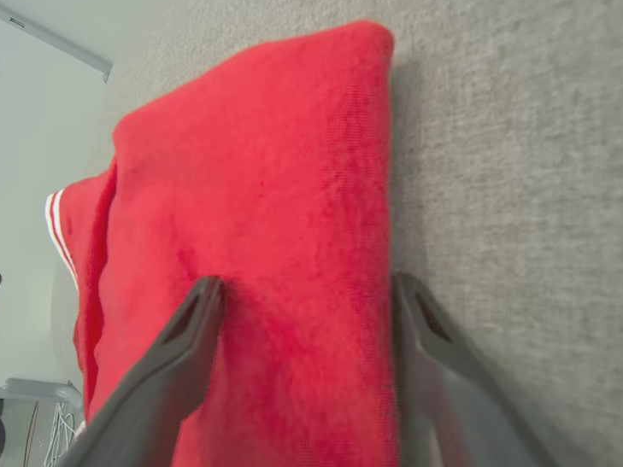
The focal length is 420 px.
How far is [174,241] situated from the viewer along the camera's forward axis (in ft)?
0.532

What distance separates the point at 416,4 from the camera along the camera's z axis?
0.435ft

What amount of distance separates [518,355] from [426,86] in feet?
0.246

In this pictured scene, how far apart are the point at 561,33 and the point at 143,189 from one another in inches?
6.02

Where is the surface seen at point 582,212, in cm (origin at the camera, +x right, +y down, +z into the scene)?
(5.4, -0.4, 8.5)

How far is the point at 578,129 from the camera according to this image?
0.292ft

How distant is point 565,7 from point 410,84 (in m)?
0.041

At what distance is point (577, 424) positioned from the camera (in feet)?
0.272

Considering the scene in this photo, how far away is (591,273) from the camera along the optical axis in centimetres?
8.3

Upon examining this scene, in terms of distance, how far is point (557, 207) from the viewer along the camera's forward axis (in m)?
0.087

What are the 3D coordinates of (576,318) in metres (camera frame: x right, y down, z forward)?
(0.053, 0.017, 0.085)

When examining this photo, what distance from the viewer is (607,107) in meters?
0.087

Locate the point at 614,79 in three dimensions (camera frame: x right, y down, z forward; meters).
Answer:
(0.061, -0.031, 0.087)

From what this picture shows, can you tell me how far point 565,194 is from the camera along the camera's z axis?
0.282 ft

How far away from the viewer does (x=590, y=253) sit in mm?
84
